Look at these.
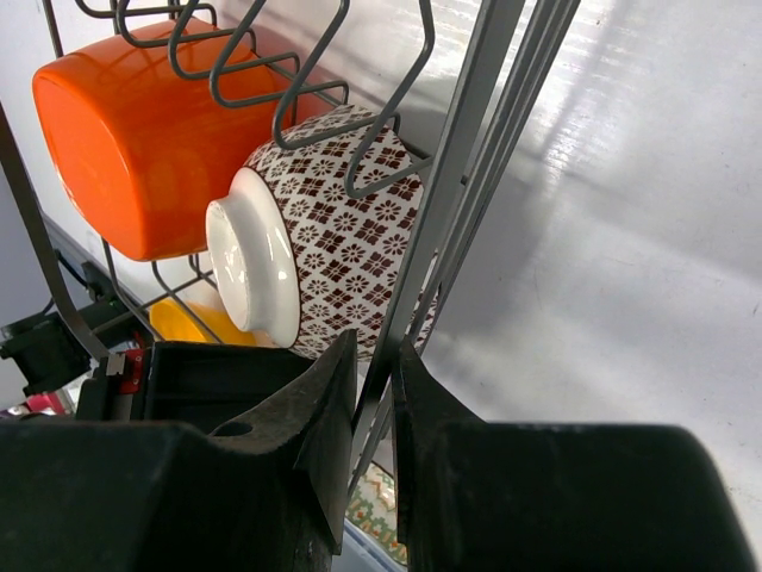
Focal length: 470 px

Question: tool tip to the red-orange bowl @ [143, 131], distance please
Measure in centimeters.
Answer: Around 12.6 centimetres.

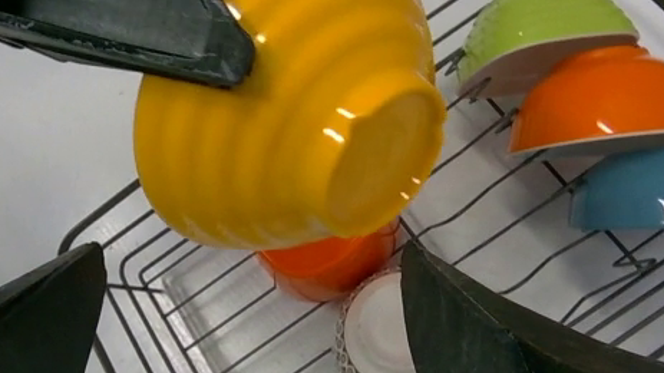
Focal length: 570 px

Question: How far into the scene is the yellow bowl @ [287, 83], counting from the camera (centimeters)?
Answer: Around 15.8 centimetres.

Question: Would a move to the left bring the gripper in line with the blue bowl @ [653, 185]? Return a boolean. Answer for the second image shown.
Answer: False

